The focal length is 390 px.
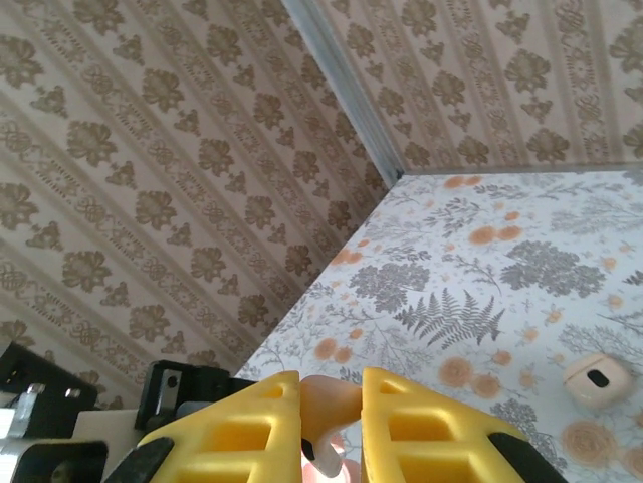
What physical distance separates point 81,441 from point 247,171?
2.076 ft

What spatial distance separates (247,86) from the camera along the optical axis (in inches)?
28.62

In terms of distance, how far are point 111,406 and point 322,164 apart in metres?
0.596

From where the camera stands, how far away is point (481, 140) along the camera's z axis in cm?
74.1

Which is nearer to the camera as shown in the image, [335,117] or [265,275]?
[265,275]

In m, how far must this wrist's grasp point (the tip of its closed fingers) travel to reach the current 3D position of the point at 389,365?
0.468

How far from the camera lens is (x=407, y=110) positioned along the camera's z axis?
0.808 meters

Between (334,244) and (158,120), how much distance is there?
0.438 metres

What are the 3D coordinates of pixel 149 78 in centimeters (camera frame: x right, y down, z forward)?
(-28.2, -26.1, 62.7)

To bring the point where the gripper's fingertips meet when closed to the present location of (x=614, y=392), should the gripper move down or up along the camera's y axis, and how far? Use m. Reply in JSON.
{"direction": "down", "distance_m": 0.103}

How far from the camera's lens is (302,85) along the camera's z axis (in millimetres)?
795

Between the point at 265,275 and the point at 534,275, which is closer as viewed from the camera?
the point at 534,275

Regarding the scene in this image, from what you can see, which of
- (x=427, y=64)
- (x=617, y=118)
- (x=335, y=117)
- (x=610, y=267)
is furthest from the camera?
(x=335, y=117)

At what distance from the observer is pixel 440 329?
53.1cm

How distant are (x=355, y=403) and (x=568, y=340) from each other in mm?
432

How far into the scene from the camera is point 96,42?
0.578 m

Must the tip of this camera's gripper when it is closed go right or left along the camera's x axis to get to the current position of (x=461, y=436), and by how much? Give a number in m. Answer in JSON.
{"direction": "right", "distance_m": 0.021}

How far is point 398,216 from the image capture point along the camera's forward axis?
78.4cm

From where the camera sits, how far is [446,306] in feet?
1.821

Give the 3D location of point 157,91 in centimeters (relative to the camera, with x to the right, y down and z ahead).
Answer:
(-27.3, -24.5, 63.6)

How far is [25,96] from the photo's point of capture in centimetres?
53.7

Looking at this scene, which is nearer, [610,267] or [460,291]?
[610,267]

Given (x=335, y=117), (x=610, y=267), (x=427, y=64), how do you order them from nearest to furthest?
(x=610, y=267)
(x=427, y=64)
(x=335, y=117)

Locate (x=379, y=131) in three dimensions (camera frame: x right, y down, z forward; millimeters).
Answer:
(125, -249, 892)

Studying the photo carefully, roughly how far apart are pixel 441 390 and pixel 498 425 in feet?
1.445

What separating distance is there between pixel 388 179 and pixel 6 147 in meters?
0.727

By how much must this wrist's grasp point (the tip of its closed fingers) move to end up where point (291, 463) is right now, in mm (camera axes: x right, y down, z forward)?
(-6, -1, -33)
